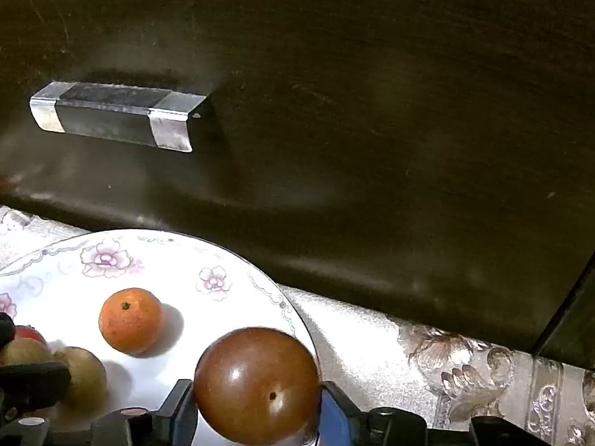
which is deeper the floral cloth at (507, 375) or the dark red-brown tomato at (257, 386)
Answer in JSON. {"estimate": "floral cloth"}
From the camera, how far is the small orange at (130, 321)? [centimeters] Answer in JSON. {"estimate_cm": 20.0}
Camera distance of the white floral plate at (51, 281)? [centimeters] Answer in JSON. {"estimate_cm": 22.5}
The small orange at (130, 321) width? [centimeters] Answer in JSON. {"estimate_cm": 3.0}
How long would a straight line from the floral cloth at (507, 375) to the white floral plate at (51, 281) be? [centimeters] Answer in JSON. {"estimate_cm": 23.3}
